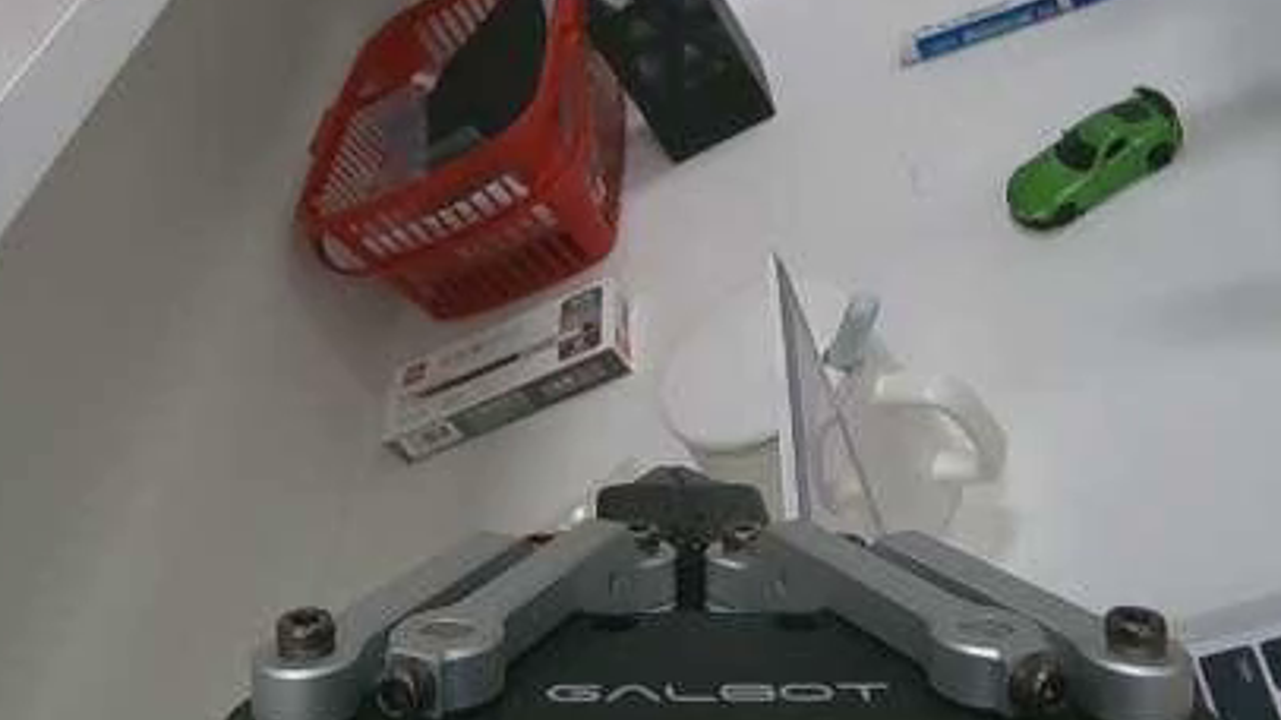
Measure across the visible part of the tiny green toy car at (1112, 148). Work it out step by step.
True size: about 8.4 cm
Endpoints: (1012, 208), (1175, 112)
Apparent size = sqrt((1175 - 1012)^2 + (208 - 112)^2) = 189 px
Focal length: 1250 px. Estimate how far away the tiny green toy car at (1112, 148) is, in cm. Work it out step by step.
Distance from the camera = focal length * true size / apparent size = 1250 * 8.4 / 189 = 55.6 cm
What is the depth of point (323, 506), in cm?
68.7
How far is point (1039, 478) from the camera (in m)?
0.480
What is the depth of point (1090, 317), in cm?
52.6
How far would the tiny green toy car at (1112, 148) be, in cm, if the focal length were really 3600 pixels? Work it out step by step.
Distance from the camera = focal length * true size / apparent size = 3600 * 8.4 / 189 = 160.0 cm
